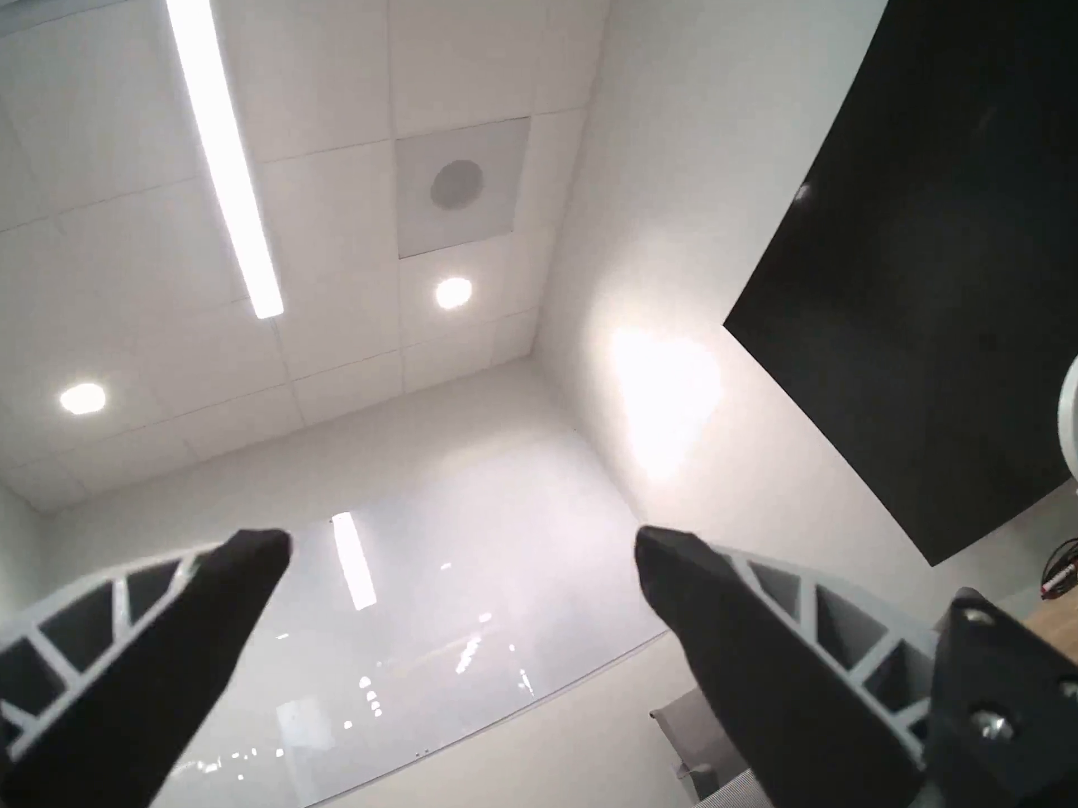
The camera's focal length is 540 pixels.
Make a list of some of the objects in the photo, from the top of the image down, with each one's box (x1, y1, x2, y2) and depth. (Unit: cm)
round recessed light: [430, 159, 484, 211]; 232.0 cm
round recessed light: [435, 276, 473, 310]; 283.4 cm
round recessed light: [59, 382, 106, 415]; 229.0 cm
linear ceiling light: [331, 512, 377, 611]; 271.3 cm

